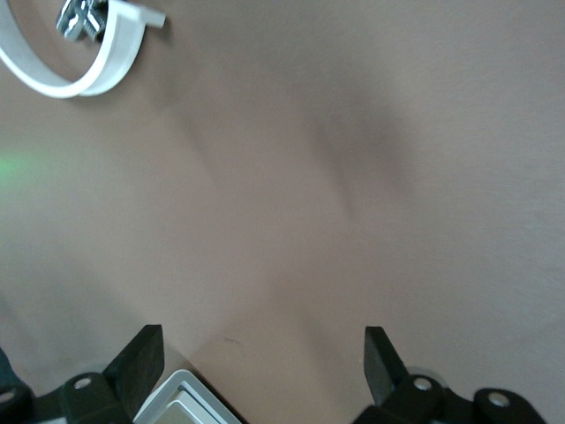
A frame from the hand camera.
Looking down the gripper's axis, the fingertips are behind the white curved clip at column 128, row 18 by 2.7 in.
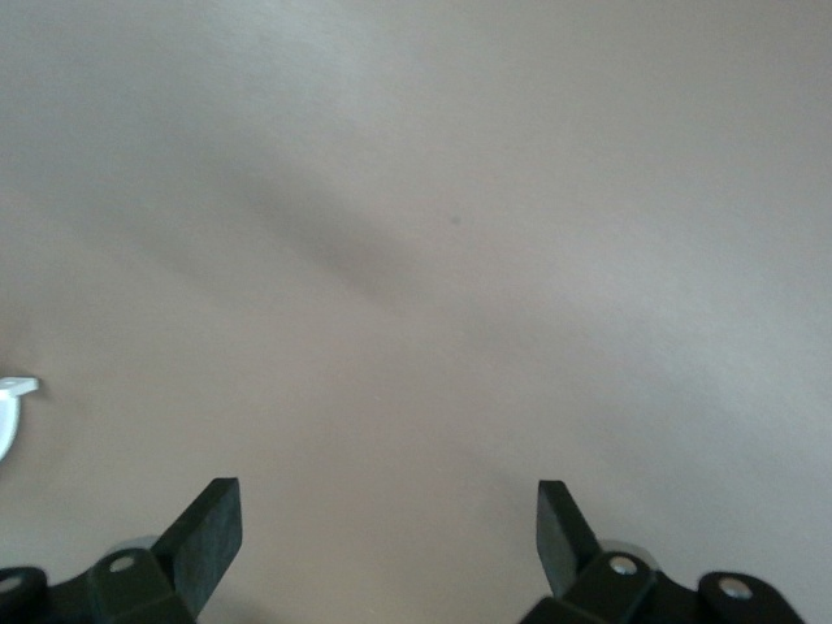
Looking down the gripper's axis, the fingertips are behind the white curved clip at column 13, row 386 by 6.5 in.
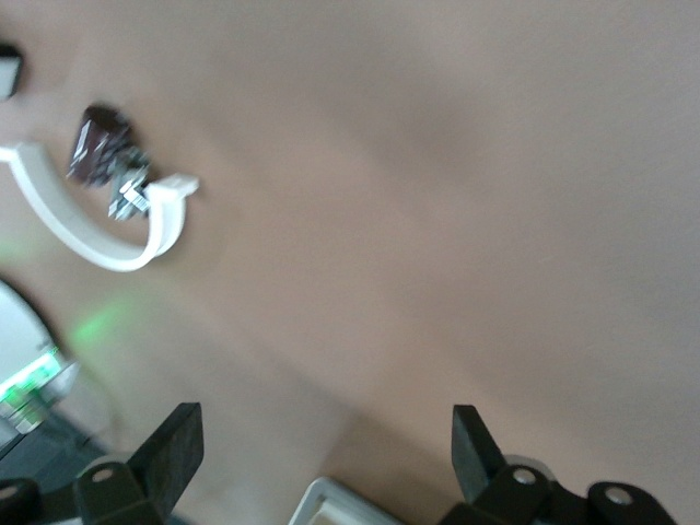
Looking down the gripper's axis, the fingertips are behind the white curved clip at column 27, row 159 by 7.9 in.
